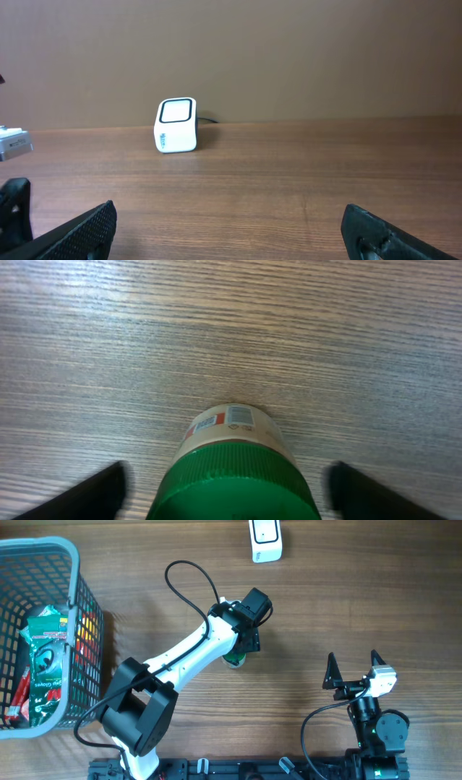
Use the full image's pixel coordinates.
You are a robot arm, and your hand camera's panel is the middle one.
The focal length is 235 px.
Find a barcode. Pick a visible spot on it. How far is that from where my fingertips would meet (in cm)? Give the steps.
Where the fingertips would meet: at (229, 473), depth ≈ 9.5 cm
Barcode: at (239, 415), depth ≈ 12.9 cm
Ahead = object depth − fingertip depth = 12.9 − 9.5 = 3.4 cm
Right of the fingertips ≈ 0.5 cm
Down from the fingertips ≈ -2.0 cm
Distance = √(ahead² + right² + down²) = √(3.4² + 0.5² + (-2.0)²) = 4.0 cm
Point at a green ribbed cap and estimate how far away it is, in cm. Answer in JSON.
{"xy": [234, 479], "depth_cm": 7.8}
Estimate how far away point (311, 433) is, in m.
0.159
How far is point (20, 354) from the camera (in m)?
0.153
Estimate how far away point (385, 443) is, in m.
0.159
